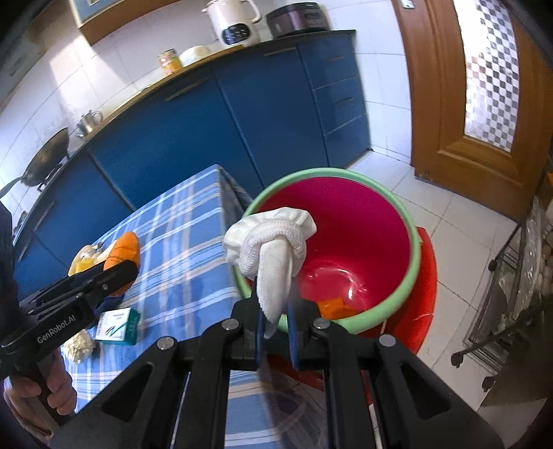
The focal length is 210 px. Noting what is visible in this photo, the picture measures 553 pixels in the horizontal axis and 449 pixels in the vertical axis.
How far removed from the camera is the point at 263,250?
0.366 feet

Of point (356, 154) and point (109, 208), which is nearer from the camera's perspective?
point (109, 208)

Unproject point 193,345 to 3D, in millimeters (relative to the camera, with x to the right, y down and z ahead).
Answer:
(-31, 44, 67)

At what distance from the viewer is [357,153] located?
3.750ft

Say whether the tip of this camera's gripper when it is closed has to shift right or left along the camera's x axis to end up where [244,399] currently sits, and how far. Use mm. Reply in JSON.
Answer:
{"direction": "left", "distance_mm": 28}

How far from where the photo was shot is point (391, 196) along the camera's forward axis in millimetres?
267

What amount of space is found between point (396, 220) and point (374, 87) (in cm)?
102.2

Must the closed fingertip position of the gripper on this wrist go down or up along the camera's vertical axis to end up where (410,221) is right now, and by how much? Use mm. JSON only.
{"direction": "up", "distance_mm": 46}

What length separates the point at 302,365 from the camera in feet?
0.21

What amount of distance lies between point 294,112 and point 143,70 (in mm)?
825

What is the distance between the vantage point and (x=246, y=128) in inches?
28.01

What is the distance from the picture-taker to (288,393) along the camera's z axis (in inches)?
10.05

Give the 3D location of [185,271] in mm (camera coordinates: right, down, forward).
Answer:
(-119, 58, 261)

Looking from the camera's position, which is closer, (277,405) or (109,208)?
(277,405)

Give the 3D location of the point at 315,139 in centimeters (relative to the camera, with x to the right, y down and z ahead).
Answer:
(18.6, -41.7, 91.8)

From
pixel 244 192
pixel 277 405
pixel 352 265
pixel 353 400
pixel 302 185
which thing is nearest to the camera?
pixel 353 400

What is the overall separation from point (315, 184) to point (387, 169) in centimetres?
95.8

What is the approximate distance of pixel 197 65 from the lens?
486 millimetres

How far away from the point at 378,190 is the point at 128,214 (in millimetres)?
731

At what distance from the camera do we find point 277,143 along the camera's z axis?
820 millimetres

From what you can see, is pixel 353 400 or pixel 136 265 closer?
pixel 353 400

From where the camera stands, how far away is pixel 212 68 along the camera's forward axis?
0.52m

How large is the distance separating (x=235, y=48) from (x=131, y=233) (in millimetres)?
701

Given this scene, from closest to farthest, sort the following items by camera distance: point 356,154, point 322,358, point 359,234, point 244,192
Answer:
point 322,358
point 359,234
point 244,192
point 356,154

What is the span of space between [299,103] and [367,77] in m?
0.49

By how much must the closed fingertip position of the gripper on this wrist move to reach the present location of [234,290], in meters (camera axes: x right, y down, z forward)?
(-0.045, 0.031, 0.090)

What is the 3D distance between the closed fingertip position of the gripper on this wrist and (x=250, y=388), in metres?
0.10
